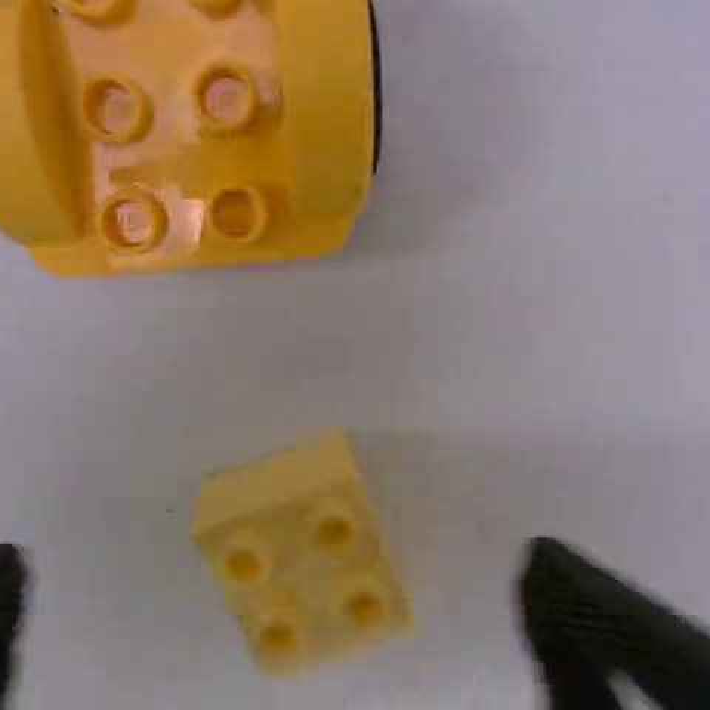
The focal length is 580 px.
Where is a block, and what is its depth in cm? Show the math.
Position in the image: (287, 536)
Edge pixels: (259, 462), (335, 658)
Apparent size = sqrt((335 - 259)^2 + (658 - 462)^2) = 210 px
Real size: about 3.8 cm
Distance from the camera = focal length * real size / apparent size = 580 * 3.8 / 210 = 10.5 cm
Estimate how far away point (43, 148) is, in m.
0.074
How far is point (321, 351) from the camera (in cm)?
11.2
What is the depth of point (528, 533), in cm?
12.3
